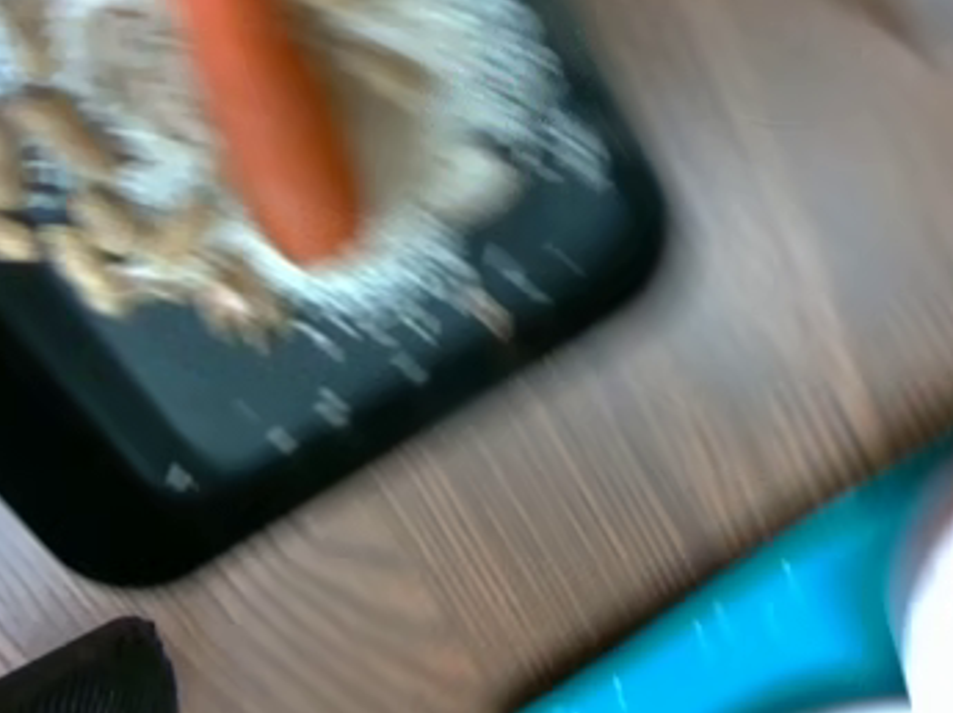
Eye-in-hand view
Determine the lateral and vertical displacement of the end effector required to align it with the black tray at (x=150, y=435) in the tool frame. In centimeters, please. left: 13.3 centimeters, then down: 6.7 centimeters
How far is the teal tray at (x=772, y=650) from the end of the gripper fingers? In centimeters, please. 24.1 centimeters
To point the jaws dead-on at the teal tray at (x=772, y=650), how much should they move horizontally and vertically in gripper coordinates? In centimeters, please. right: 6.1 centimeters, then down: 16.2 centimeters
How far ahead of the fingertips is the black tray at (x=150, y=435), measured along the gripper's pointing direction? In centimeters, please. 15.6 centimeters
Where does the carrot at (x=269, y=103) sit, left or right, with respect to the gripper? left
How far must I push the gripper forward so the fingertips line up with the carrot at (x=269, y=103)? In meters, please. 0.141 meters
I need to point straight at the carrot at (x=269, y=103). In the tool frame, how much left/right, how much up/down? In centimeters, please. left: 7.6 centimeters, then up: 3.2 centimeters
